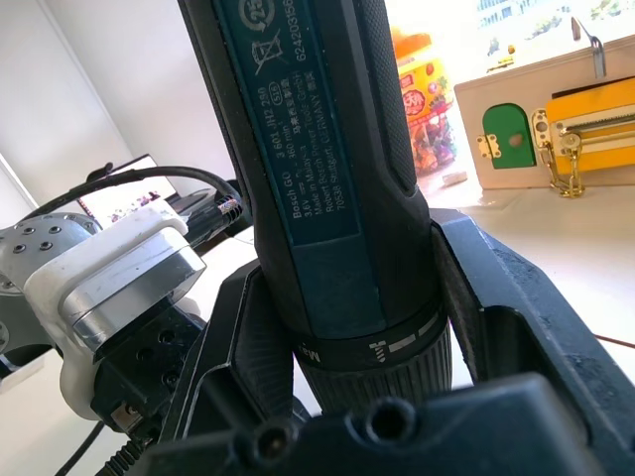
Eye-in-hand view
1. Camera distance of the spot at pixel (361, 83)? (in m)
0.062 metres
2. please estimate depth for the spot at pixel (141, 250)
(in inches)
5.0 inches
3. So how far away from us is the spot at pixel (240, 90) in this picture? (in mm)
63 millimetres
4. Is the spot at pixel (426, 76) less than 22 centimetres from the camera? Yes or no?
No
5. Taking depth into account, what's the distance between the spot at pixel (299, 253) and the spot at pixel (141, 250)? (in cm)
7.8 centimetres
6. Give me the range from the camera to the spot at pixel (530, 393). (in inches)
1.7 inches
